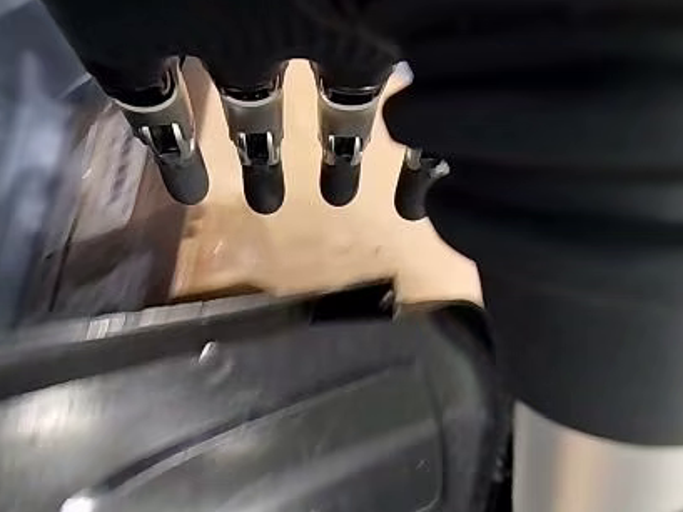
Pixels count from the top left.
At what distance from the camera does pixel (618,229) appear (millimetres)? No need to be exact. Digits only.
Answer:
52
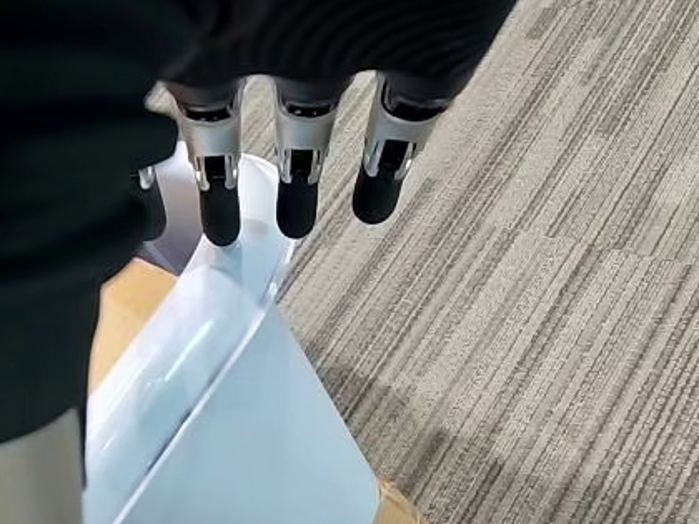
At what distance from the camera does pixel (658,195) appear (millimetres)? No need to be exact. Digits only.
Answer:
683
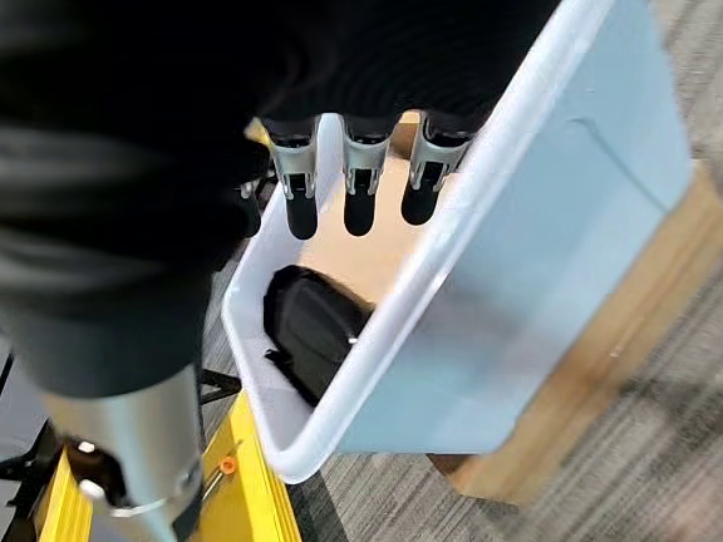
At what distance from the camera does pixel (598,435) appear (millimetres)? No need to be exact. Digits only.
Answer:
520
